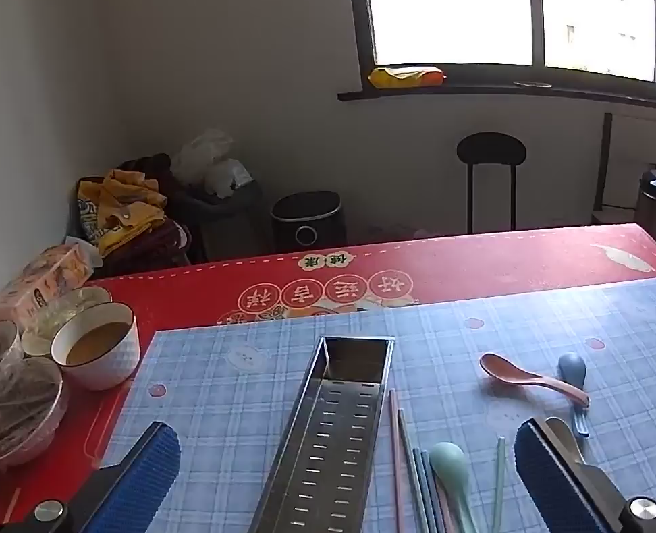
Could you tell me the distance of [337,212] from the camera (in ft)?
4.337

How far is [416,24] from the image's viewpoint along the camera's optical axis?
51.84 inches

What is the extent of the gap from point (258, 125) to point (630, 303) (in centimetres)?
122.5

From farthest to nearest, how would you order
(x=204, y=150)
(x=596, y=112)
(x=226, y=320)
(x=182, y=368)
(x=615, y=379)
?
(x=596, y=112)
(x=204, y=150)
(x=226, y=320)
(x=182, y=368)
(x=615, y=379)

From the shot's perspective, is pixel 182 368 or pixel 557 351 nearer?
pixel 557 351

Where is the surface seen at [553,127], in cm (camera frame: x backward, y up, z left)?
(-133.3, 54.1, -83.4)

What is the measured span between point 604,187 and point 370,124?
1007mm

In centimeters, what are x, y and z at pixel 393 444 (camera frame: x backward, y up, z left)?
(-41.2, -19.0, -7.0)

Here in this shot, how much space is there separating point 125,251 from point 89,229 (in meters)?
0.166

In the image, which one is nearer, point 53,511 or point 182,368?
point 53,511

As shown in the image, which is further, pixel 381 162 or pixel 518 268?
pixel 381 162

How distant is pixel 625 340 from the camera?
1.562ft

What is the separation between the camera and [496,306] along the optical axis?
1.932ft

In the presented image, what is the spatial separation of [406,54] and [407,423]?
136.0 centimetres

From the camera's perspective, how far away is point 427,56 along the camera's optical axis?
1.377 m

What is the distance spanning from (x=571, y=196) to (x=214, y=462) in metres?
1.614

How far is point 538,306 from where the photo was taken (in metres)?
0.574

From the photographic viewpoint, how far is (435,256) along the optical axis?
73.3 cm

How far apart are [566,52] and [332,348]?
158.7 centimetres

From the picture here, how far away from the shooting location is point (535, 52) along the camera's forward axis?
1325 mm

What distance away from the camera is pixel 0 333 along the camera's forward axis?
569mm

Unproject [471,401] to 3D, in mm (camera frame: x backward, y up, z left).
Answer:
(-446, -155, -167)

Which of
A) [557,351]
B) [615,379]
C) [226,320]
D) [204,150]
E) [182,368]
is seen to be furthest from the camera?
[204,150]
